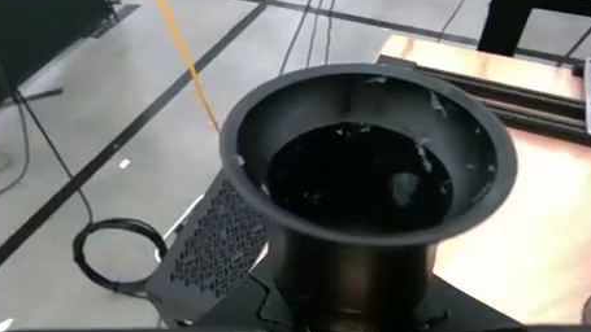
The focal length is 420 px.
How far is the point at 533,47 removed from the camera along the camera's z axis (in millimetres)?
2175

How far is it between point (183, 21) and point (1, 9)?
3.206 ft

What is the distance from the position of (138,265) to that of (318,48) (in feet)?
4.884

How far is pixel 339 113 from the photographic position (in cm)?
8.3

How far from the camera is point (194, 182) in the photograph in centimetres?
166.6

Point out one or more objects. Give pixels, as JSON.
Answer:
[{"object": "flared top cup", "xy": [368, 171]}]

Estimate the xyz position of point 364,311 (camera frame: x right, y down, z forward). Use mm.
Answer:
(10, 22, 64)

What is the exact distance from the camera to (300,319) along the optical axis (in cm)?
6.6

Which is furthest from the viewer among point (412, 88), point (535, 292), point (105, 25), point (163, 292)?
point (105, 25)

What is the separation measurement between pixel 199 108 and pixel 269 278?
6.541 feet

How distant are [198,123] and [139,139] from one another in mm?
267

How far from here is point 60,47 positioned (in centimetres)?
233.6

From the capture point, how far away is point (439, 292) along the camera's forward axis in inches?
2.68

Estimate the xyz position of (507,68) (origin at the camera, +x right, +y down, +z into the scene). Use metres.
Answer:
(0.342, -0.159, 0.689)

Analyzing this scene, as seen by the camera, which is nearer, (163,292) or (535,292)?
(535,292)

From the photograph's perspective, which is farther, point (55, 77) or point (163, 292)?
point (55, 77)

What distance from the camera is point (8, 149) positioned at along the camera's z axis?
1.821 meters

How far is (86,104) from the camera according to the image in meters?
2.040
